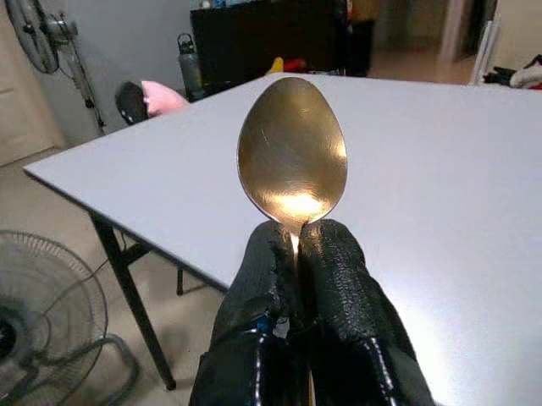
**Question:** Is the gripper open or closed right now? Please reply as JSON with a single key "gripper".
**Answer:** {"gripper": "closed"}

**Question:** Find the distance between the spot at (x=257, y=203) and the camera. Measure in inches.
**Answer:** about 4.6 inches

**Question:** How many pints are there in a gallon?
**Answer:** Eight pints.

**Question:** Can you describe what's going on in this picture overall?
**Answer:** A gripper with black fingers is holding up a metal spoon in a room with a large, pale table. Fans stand on the left side of the room, and a dark piece of furniture and various household items are in the background. The floor is a light colour, and a doorway opens to another area at the back.

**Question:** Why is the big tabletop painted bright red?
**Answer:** It isn't red; the tabletop is white.

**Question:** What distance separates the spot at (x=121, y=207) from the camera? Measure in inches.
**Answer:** about 16.2 inches

